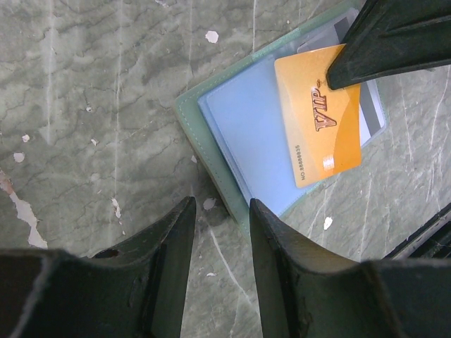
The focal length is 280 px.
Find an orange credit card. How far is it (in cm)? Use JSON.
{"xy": [320, 114], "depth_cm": 17.8}
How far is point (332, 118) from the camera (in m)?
0.181
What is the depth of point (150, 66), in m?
0.139
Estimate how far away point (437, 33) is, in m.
0.142
